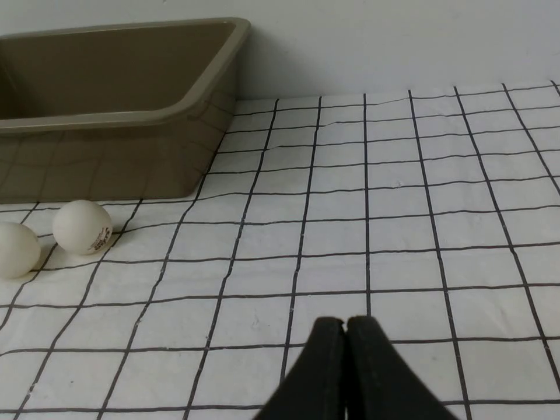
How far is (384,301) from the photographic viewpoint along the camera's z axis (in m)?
0.329

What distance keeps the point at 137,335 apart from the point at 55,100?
15.87 inches

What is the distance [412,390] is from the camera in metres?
0.073

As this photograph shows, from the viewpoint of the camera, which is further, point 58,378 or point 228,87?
point 228,87

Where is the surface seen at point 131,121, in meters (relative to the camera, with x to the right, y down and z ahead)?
(-0.104, -0.062, 0.383)

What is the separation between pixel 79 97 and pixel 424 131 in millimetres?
392

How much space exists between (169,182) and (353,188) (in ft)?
0.500

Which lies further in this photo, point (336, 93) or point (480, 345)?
point (336, 93)

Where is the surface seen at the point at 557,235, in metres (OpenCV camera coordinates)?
(0.196, 0.018, 0.363)

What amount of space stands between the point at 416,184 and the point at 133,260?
23.2 cm

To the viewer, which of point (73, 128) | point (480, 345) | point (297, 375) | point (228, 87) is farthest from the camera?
point (228, 87)

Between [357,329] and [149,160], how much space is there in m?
0.353

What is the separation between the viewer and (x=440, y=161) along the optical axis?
0.464 m

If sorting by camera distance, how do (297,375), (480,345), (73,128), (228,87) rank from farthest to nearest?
(228,87) > (73,128) > (480,345) > (297,375)

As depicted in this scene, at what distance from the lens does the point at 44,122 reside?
399mm

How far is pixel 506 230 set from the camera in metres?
0.373

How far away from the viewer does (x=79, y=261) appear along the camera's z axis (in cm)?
39.6

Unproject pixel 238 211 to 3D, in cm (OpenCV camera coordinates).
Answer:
(-3.3, 0.1, 43.0)

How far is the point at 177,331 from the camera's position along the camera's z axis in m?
0.329

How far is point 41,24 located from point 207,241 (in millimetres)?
372

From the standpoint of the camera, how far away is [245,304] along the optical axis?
0.340 meters

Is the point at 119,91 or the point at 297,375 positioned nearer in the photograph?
the point at 297,375

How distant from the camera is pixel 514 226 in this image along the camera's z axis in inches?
14.85
